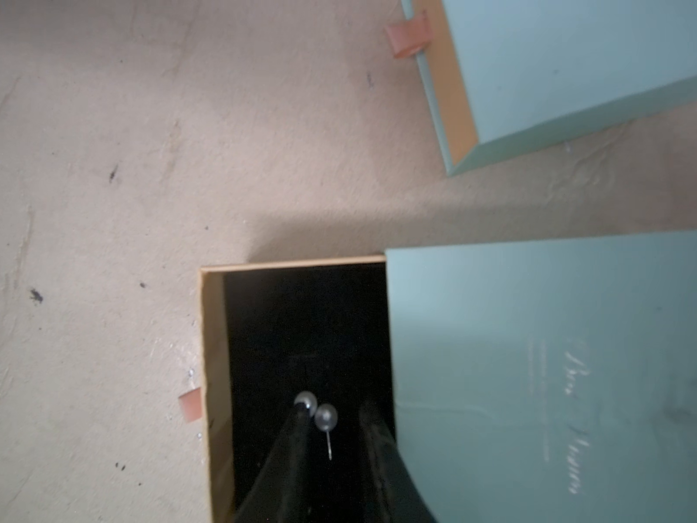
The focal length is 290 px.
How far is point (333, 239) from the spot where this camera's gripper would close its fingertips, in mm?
65

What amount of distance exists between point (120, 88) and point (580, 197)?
199mm

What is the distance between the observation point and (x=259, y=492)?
2.47 inches

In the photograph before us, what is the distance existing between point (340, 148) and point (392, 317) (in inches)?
2.77

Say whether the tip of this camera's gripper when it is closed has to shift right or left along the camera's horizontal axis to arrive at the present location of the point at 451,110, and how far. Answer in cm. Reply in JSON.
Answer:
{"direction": "right", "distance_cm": 3.9}

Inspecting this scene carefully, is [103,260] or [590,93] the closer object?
[590,93]

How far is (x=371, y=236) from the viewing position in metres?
0.12

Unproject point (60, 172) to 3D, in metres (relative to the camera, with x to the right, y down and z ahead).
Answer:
(-0.134, -0.038, 0.128)

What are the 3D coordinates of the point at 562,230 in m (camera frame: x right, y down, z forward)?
(0.082, -0.011, 0.118)

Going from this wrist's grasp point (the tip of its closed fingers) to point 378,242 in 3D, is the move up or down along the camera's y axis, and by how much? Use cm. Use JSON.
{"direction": "up", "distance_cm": 5.7}

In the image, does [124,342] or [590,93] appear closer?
[590,93]

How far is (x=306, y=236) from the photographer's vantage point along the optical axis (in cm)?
12.3

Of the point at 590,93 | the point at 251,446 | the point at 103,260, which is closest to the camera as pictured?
the point at 590,93

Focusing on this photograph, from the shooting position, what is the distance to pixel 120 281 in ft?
0.42

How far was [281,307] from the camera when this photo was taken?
11.0cm

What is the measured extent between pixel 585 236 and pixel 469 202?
0.04m

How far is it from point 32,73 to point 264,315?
0.506 ft

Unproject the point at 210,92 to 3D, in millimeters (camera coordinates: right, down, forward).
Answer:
(-61, -69, 125)

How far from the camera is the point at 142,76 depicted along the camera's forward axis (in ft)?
0.41

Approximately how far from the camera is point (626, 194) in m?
0.12

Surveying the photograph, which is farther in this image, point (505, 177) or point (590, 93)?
point (505, 177)

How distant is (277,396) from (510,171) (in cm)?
12.1

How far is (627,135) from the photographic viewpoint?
0.383 feet

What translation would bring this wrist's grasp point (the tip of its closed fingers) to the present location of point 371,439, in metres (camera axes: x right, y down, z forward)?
(0.011, -0.005, -0.015)

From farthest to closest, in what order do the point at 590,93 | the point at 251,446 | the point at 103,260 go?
the point at 103,260
the point at 251,446
the point at 590,93

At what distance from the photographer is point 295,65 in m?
0.12

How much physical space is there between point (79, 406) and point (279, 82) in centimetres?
16.4
